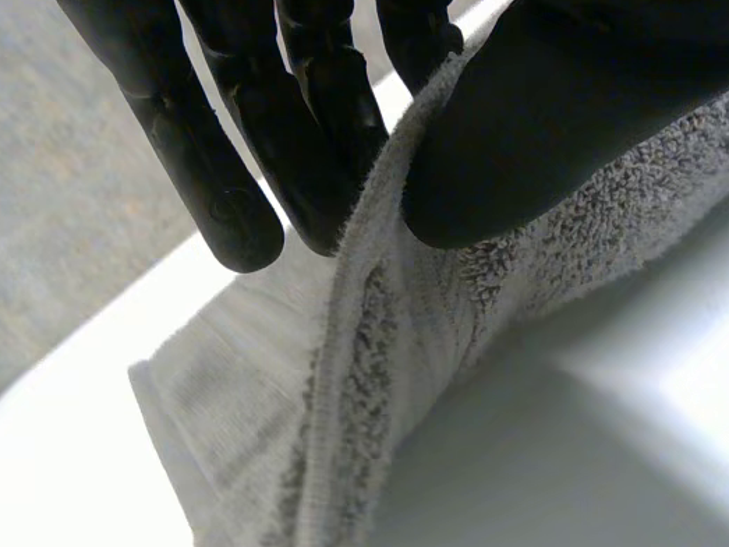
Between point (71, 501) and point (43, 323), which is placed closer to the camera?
point (71, 501)

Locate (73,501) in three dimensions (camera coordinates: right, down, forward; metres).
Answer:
(-0.212, 0.166, 0.410)

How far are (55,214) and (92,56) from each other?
17.5cm

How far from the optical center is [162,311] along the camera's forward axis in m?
0.563

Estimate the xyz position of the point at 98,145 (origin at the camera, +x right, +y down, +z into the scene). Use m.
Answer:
(-0.291, -0.140, 0.608)

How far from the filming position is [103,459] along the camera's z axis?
1.409 ft

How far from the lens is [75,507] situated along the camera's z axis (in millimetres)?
402

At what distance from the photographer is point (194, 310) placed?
1.736 feet

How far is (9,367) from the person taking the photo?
2.106 feet

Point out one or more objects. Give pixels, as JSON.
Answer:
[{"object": "towel", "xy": [364, 410]}]

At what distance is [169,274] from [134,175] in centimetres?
12.1

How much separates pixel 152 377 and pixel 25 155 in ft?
0.973

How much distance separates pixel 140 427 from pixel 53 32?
1.354ft

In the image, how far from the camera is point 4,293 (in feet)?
2.033

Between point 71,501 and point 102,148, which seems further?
point 102,148

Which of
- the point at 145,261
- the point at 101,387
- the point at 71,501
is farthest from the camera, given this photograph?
the point at 145,261

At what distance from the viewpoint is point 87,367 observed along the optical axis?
566mm

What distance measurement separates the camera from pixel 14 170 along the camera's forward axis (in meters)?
0.589
